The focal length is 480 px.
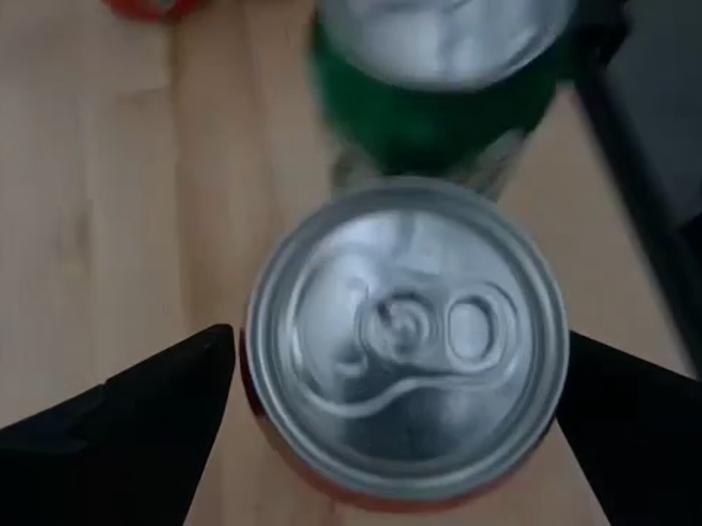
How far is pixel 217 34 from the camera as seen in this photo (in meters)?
0.255

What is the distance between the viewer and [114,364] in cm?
20.3

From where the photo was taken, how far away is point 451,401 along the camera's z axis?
7.8 centimetres

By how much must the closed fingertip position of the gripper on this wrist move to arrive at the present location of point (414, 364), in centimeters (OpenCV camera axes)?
(0.1, -0.3, -2.9)

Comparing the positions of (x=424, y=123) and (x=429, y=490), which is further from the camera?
(x=424, y=123)

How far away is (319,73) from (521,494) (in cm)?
16.5

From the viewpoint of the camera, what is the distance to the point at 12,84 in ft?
0.830

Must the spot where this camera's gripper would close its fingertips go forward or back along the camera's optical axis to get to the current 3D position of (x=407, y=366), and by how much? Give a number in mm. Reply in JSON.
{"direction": "back", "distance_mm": 29}

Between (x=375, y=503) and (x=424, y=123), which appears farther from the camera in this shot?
(x=424, y=123)

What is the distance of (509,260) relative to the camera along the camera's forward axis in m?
0.086

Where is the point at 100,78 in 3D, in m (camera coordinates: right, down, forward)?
(-0.134, -0.099, 0.251)

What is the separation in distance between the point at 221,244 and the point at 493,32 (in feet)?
0.512

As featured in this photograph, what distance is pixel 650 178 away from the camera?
0.214 m

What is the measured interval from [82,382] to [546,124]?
24.0 cm

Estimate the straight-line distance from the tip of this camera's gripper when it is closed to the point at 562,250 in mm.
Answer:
130

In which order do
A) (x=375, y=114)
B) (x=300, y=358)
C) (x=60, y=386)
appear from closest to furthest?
(x=300, y=358) → (x=375, y=114) → (x=60, y=386)

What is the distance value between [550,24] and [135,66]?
22.8cm

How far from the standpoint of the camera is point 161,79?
0.813 ft

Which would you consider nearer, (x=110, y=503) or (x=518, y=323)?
(x=110, y=503)

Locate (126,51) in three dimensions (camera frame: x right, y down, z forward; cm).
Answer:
(-12.2, -11.4, 25.5)

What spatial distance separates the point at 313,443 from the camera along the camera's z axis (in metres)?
0.077

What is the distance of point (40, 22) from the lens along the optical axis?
0.869ft

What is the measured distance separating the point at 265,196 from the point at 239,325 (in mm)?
62

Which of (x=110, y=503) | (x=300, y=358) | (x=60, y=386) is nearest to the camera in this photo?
(x=110, y=503)

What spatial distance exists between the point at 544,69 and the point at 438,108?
0.075 feet

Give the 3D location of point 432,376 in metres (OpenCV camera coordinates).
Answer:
(0.014, 0.019, 0.080)

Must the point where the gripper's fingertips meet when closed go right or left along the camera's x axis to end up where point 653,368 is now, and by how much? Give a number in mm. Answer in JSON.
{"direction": "right", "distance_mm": 43}
